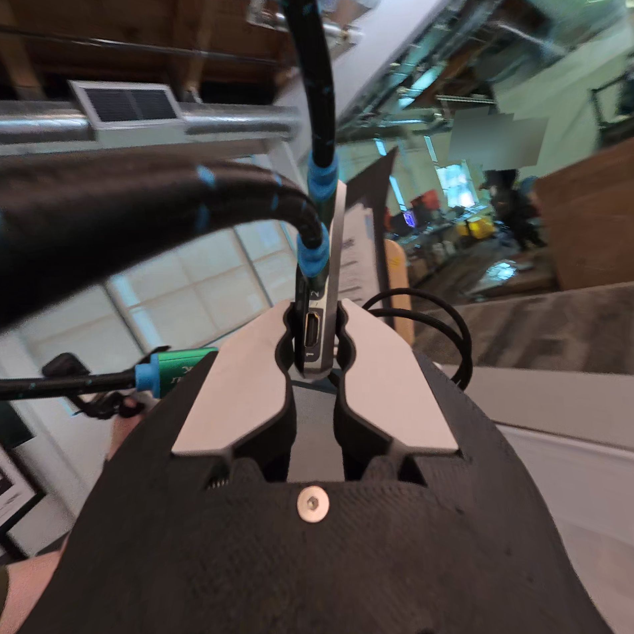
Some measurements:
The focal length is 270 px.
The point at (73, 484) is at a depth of 86.5 in.
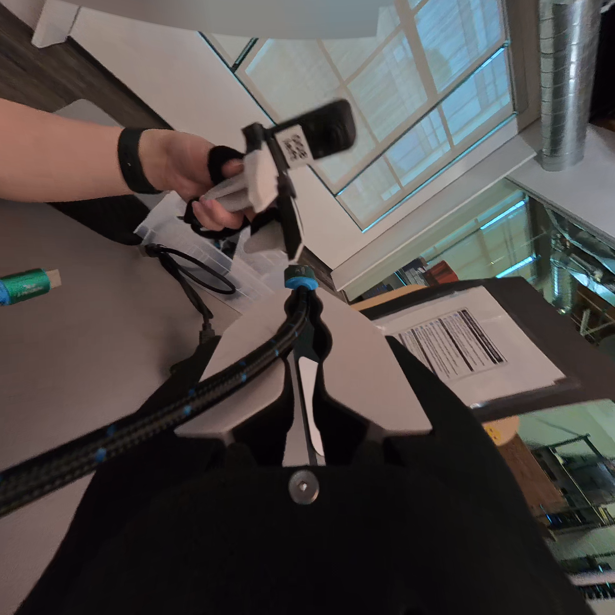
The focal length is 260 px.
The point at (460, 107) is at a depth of 108.3 in.
